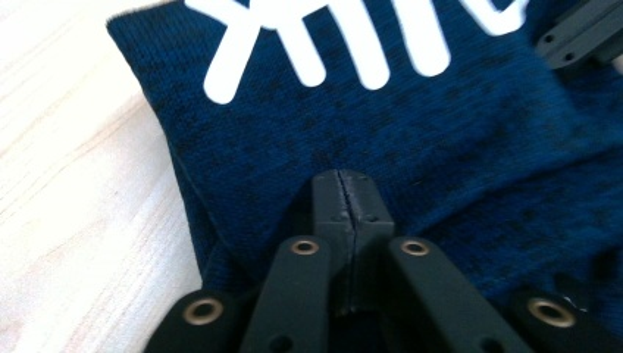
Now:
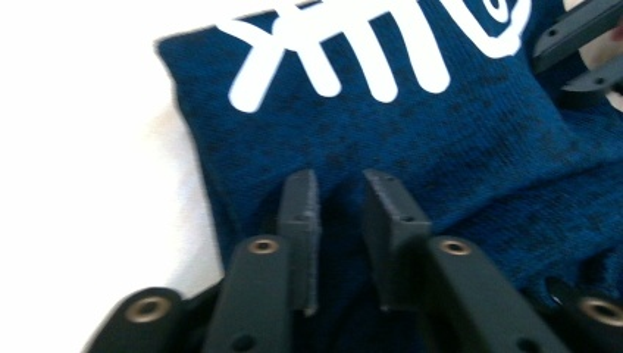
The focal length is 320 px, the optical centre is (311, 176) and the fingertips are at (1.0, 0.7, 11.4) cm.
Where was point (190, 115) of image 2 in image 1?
[158, 108]
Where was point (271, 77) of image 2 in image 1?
[247, 62]
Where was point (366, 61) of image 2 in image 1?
[355, 41]
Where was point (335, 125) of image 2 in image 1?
[321, 119]
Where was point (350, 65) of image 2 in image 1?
[337, 47]
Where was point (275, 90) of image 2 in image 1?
[253, 77]
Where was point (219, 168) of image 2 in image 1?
[197, 168]
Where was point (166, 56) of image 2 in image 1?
[124, 39]
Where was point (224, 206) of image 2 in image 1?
[204, 210]
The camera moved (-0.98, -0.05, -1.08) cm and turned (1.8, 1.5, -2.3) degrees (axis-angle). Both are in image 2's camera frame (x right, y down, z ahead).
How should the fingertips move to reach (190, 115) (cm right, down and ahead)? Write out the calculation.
In image 1: (158, 108)
Lens distortion: small
With the camera's turn undone = (158, 108) rotated by (-1.8, -1.5, 2.3) degrees = (151, 111)
Shift in x = 151 - 190 = -39 px
Pixels from centre = 151 - 311 = -160 px
Depth = (focal length × move right - pixels from centre × move ahead) / shift = (320 × (-0.98) - (-160) × (-1.08)) / (-39) = (-313.6 - 172.8) / (-39) = -486.4 / (-39) = 12.5 cm
Right of the camera = (x - centre x) × depth / focal length = (190 - 311) × 12.5 / 320 = -4.7 cm
Down from the camera = (y - centre y) × depth / focal length = (115 - 176) × 12.5 / 320 = -2.4 cm
From the fingertips = (right, down, depth) - fingertips = (-4.7, -2.4, 12.5) - (1.0, 0.7, 11.4) = (-5.7, -3.1, 1.1) cm
Would closing now pinch that exact spot? no
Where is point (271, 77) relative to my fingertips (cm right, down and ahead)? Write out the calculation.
In image 1: (247, 62)
Lens distortion: small
With the camera's turn undone = (247, 62) rotated by (-1.8, -1.5, 2.3) degrees = (243, 70)
Shift in x = 243 - 271 = -28 px
Pixels from centre = 243 - 311 = -68 px
Depth = (focal length × move right - pixels from centre × move ahead) / shift = (320 × (-0.98) - (-68) × (-1.08)) / (-28) = (-313.6 - 73.44) / (-28) = -387.04 / (-28) = 13.8 cm
Right of the camera = (x - centre x) × depth / focal length = (271 - 311) × 13.8 / 320 = -1.7 cm
Down from the camera = (y - centre y) × depth / focal length = (77 - 176) × 13.8 / 320 = -4.3 cm
From the fingertips = (right, down, depth) - fingertips = (-1.7, -4.3, 13.8) - (1.0, 0.7, 11.4) = (-2.7, -5.0, 2.4) cm
Would closing now pinch that exact spot? no
